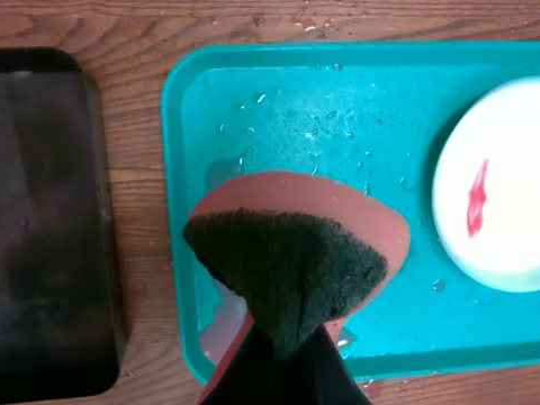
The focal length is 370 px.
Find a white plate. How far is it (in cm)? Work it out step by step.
Position in the image: (528, 185)
Opposite edges: (528, 77), (528, 291)
Size in pixels = 291 - 77 = 214 px
Real size ≈ 19.9 cm
Distance from the camera = focal length * real size / size in pixels = 370 * 19.9 / 214 = 34.4 cm
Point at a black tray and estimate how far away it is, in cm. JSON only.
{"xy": [2, 214], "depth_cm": 30.3}
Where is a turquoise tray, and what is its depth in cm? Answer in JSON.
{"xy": [317, 101], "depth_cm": 31.7}
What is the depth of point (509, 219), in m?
0.344
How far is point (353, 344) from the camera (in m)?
0.352
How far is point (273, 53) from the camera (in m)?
0.300
